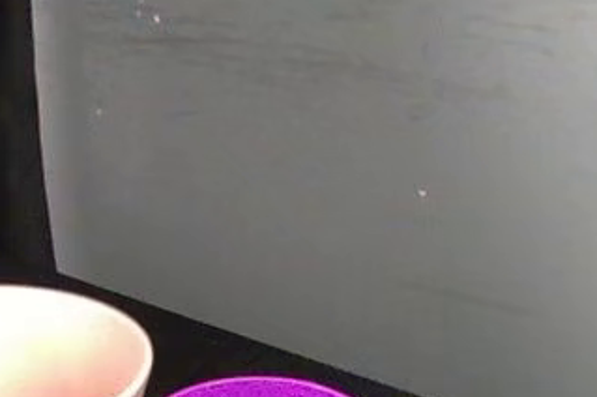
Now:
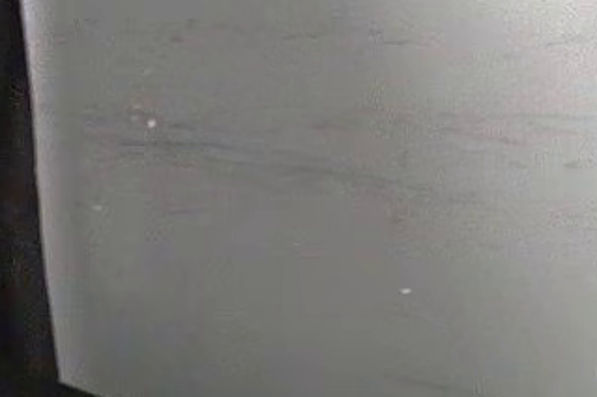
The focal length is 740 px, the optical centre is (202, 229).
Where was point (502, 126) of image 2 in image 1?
[535, 12]
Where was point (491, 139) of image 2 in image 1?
[521, 27]
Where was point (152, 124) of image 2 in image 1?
[158, 19]
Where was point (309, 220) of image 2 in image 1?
[322, 119]
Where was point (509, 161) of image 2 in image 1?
[541, 51]
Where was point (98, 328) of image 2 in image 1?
[98, 238]
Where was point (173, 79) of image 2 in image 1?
out of view
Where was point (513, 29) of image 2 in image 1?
out of view
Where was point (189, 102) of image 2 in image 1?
out of view
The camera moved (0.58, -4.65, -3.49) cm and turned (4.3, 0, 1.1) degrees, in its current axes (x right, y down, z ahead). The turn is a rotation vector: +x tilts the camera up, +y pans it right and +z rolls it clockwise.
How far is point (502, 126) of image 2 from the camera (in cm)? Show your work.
Match in image 1: (535, 12)
Lens distortion: small
Without the rotation = (535, 12) rotated by (-4.3, 0, -1.1) degrees = (525, 65)
Parallax in y = 65 − 126 = -61 px
Pixels from centre = 65 − 229 = -164 px
Depth = (focal length × move down − pixels from centre × move ahead) ÷ parallax = (740 × (-4.65) − (-164) × (-3.49)) ÷ (-61) = (-3441 − 572.36) ÷ (-61) = -4013.36 ÷ (-61) = 65.8 cm
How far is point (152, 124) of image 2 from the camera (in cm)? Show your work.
Match in image 1: (158, 19)
Lens distortion: small
Without the rotation = (158, 19) rotated by (-4.3, 0, -1.1) degrees = (155, 79)
Parallax in y = 79 − 124 = -45 px
Pixels from centre = 79 − 229 = -150 px
Depth = (focal length × move down − pixels from centre × move ahead) ÷ parallax = (740 × (-4.65) − (-150) × (-3.49)) ÷ (-45) = (-3441 − 523.5) ÷ (-45) = -3964.5 ÷ (-45) = 88.1 cm
